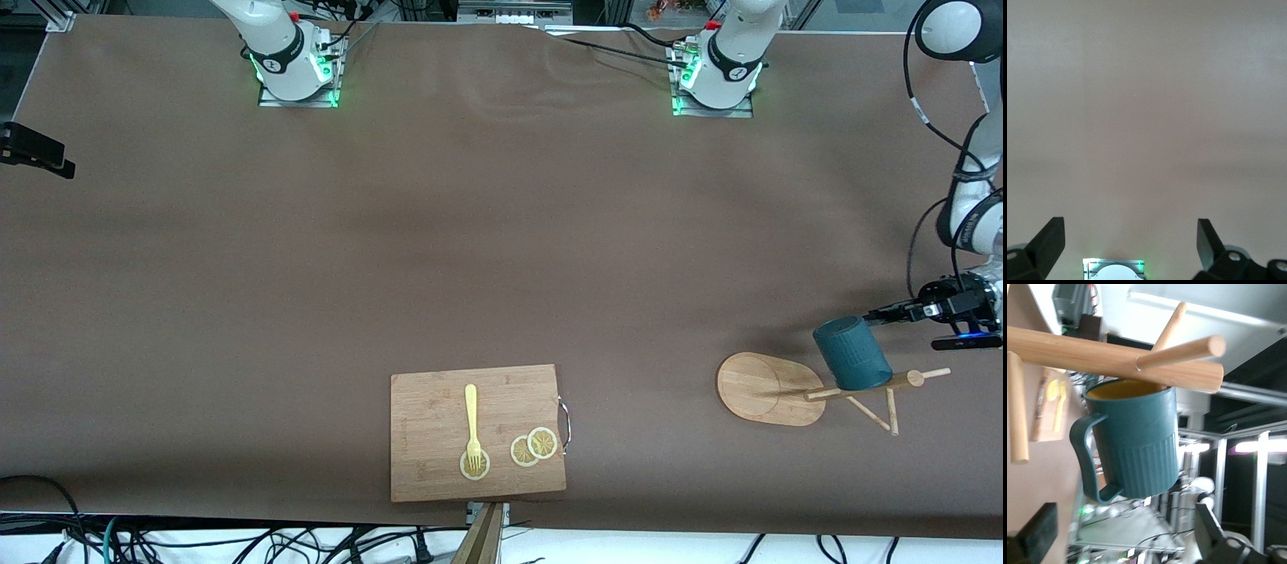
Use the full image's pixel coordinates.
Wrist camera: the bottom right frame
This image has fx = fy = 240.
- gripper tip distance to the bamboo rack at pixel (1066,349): 12cm
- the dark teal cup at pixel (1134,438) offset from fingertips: right: 0cm, up: 4cm and forward: 2cm
